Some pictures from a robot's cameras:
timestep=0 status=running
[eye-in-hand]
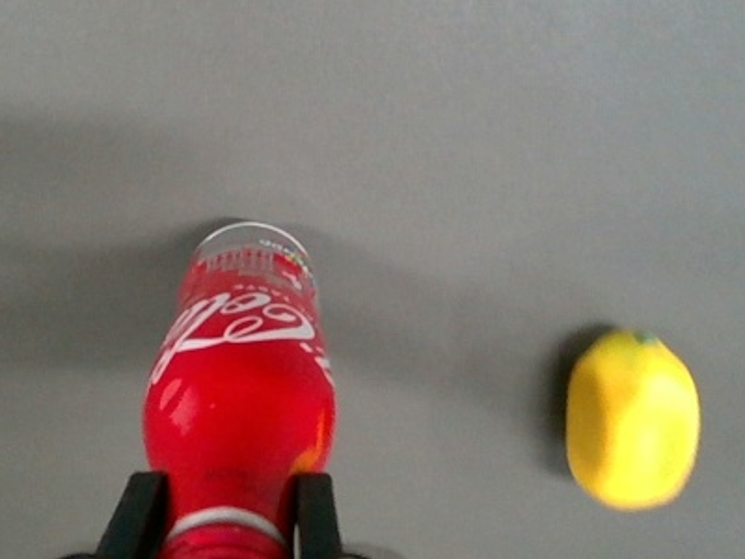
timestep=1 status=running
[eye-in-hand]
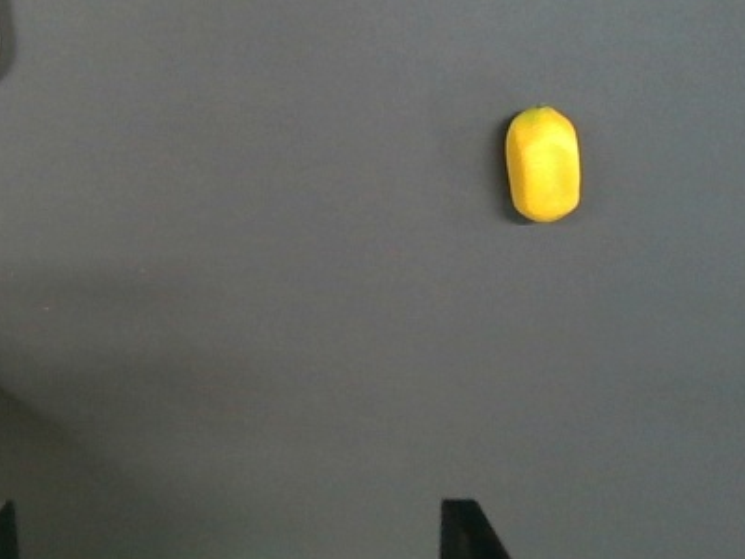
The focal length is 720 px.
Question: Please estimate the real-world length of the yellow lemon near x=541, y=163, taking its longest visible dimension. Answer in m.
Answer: Approx. 0.082 meters

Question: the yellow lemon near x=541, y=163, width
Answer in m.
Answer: Approx. 0.050 meters

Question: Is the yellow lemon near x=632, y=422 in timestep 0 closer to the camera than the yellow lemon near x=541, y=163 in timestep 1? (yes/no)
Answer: Yes

